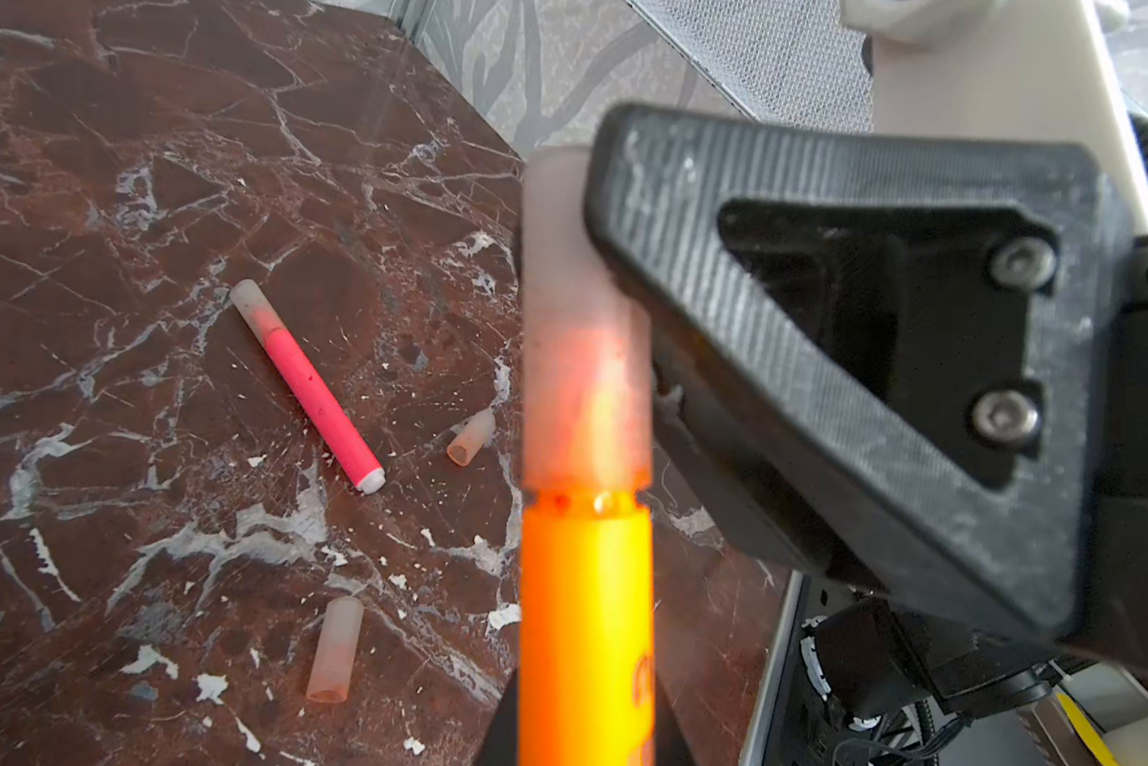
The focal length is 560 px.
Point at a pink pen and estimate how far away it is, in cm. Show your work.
Pixel: (321, 406)
Endpoints: (237, 284), (377, 489)
Size in pixels = √((377 − 237)² + (489 − 284)²) = 248 px
Physical size ≈ 13.5 cm
Distance from the camera = focal length × physical size / size in pixels = 560 × 13.5 / 248 = 30.5 cm
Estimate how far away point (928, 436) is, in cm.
8.2
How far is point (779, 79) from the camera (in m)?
0.56
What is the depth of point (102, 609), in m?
0.21
